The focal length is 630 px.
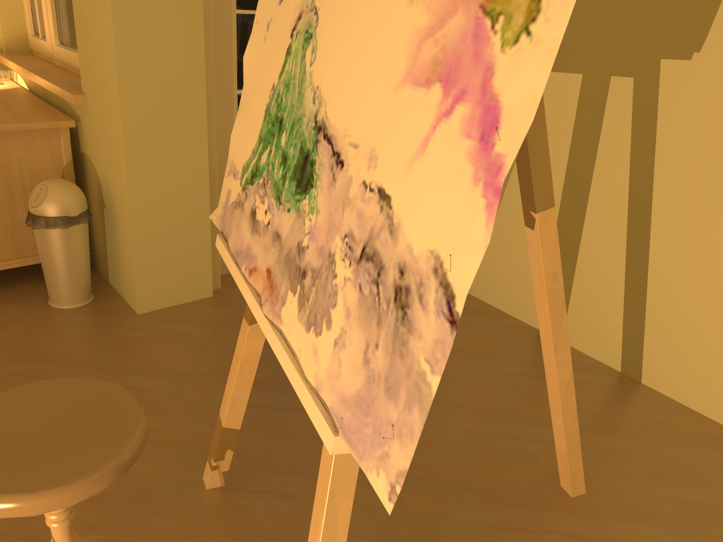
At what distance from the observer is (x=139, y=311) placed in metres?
2.64

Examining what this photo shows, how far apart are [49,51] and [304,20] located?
2807 mm

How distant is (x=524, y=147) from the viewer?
1.27 meters

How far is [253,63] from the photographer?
1.44 metres

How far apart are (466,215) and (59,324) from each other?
2.29m

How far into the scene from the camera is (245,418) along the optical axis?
205 cm

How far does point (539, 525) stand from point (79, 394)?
1233 millimetres

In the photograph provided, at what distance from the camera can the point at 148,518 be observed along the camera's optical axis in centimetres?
164

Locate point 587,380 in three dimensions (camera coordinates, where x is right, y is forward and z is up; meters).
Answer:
(0.86, 2.40, -0.42)

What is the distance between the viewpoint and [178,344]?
2.44m

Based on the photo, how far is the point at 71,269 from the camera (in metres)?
2.58

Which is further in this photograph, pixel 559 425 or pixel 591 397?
pixel 591 397

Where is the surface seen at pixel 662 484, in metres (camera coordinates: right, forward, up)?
(0.91, 1.89, -0.65)

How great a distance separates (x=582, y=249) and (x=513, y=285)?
1.32ft

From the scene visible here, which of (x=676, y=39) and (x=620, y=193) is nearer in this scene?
(x=676, y=39)

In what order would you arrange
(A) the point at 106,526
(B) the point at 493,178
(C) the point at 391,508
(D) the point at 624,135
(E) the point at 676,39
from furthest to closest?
(D) the point at 624,135, (E) the point at 676,39, (A) the point at 106,526, (C) the point at 391,508, (B) the point at 493,178

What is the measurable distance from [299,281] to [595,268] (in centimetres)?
174

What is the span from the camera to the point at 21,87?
335cm

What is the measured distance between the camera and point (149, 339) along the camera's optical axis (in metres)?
2.46

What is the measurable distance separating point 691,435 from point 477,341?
84 centimetres

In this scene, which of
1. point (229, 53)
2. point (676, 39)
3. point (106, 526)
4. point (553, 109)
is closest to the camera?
point (106, 526)

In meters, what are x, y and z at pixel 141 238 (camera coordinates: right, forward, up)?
(-0.89, 2.53, 0.13)

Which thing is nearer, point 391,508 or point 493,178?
point 493,178
